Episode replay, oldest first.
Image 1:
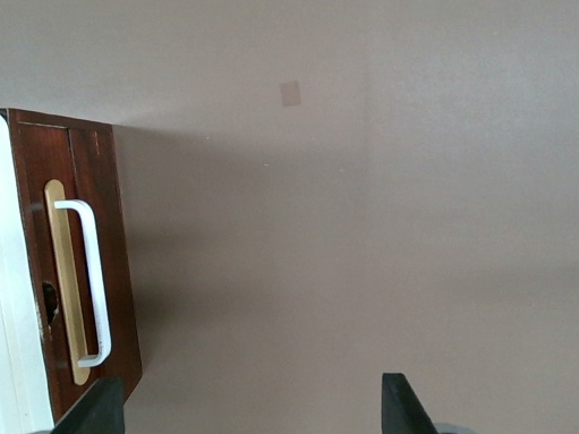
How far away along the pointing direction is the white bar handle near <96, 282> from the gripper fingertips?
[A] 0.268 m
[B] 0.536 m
A
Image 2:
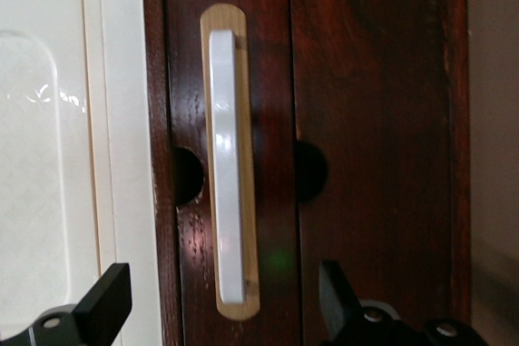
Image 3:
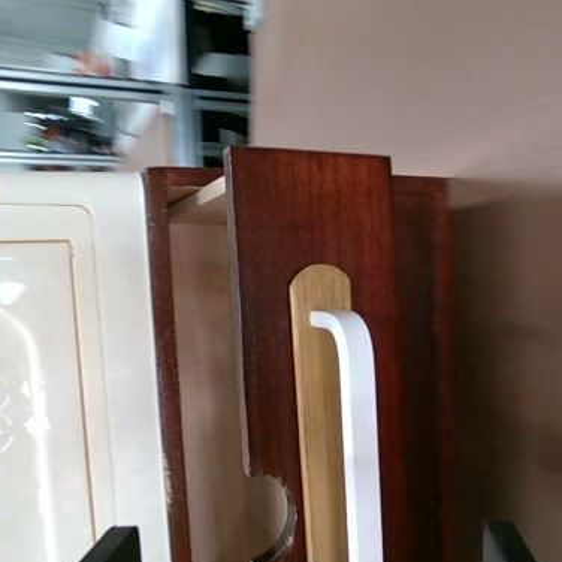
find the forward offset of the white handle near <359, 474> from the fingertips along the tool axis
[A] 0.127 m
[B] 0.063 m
B
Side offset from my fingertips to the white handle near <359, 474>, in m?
0.016 m right
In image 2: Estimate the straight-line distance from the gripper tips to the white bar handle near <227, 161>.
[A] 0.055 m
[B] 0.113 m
A
